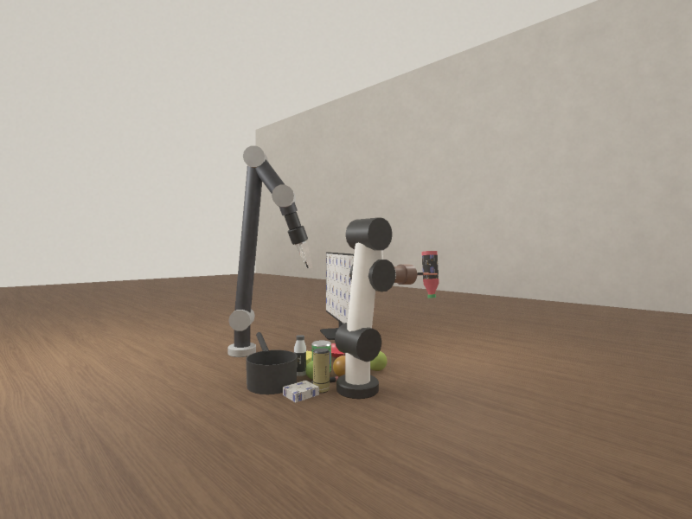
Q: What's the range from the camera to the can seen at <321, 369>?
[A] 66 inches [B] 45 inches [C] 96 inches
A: B
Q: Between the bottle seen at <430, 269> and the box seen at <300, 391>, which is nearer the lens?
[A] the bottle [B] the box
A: B
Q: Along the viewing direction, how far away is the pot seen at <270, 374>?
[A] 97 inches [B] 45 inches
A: B
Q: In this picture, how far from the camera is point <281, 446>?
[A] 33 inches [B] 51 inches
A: A
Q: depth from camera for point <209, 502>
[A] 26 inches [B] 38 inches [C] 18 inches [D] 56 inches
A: A
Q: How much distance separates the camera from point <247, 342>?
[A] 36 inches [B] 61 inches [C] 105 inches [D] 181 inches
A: B
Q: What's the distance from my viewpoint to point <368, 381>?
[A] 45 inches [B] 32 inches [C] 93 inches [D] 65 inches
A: A
